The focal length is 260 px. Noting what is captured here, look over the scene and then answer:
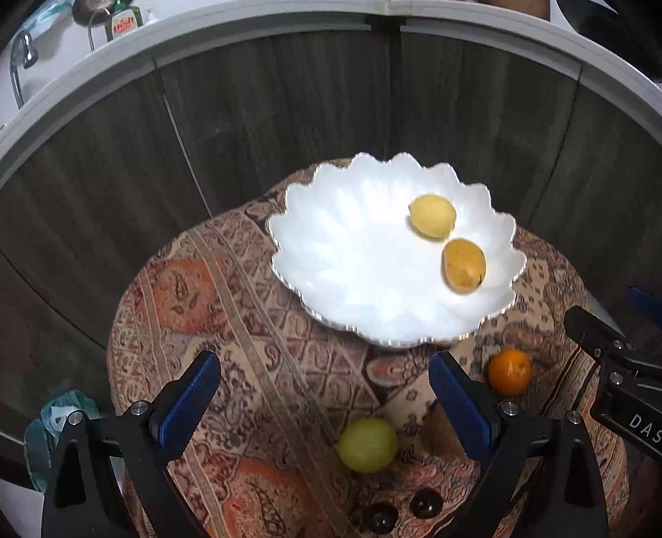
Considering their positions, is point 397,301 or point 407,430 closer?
point 407,430

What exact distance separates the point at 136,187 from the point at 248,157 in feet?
0.662

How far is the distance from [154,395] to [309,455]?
177 mm

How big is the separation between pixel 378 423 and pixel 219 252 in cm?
29.3

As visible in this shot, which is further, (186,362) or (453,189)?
(453,189)

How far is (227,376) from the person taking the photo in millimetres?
233

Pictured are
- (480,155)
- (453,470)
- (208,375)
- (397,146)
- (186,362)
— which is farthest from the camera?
(397,146)

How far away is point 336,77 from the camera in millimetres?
405

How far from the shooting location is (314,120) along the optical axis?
1.473 ft

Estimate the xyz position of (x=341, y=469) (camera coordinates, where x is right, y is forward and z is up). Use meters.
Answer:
(0.010, 0.175, -0.168)

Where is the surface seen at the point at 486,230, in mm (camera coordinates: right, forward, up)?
(197, 289, 50)

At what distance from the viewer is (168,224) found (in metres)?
0.401

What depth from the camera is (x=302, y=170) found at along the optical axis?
18.35 inches

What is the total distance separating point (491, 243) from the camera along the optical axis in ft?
0.912

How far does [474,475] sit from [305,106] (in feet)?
1.889

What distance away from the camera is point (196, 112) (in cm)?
31.3

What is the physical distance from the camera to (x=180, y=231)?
1.400 feet
